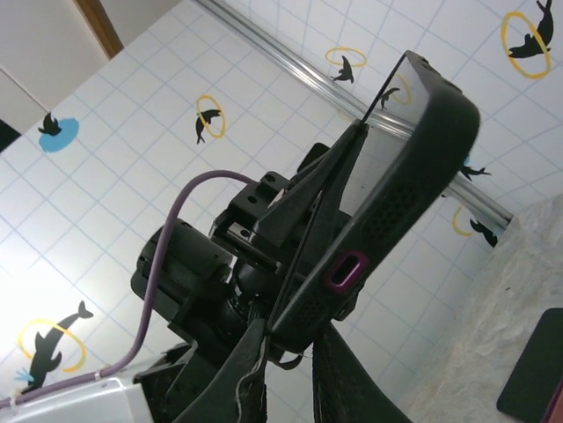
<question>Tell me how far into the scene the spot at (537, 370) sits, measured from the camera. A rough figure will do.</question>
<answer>15 inches</answer>
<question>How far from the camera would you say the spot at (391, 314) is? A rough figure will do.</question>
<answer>28 inches</answer>
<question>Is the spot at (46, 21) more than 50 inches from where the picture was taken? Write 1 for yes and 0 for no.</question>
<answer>1</answer>
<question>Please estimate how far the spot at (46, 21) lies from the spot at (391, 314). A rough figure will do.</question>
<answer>84 inches</answer>
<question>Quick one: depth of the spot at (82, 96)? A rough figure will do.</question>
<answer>31 inches</answer>
